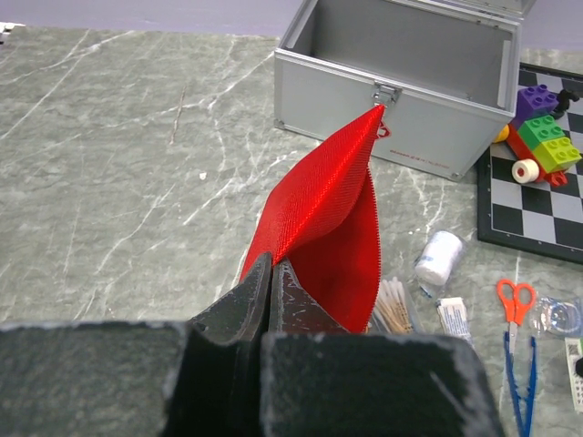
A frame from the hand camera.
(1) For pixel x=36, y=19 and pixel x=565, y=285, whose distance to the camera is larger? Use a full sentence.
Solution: Of pixel x=36, y=19 and pixel x=565, y=285, the more distant from the viewpoint is pixel x=36, y=19.
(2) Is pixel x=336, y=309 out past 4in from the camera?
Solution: yes
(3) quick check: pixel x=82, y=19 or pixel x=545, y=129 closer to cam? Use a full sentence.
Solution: Out of pixel x=82, y=19 and pixel x=545, y=129, closest to the camera is pixel x=545, y=129.
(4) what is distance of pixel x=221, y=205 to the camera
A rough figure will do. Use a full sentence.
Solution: Looking through the camera, pixel x=221, y=205 is about 17in away.
